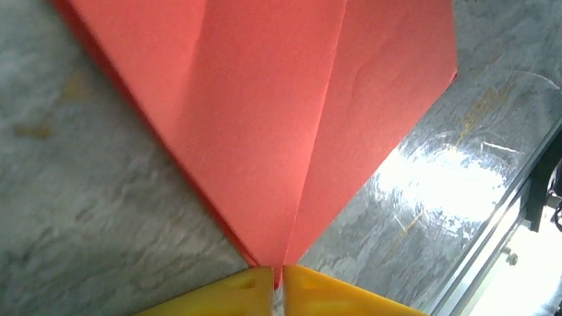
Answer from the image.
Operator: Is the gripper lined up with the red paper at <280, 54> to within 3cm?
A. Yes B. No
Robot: B
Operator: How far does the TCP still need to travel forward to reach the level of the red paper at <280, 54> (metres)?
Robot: 0.007m
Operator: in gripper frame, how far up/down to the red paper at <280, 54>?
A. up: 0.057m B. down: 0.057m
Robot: A
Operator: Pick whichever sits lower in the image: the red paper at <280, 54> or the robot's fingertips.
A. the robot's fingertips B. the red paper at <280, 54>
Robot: A
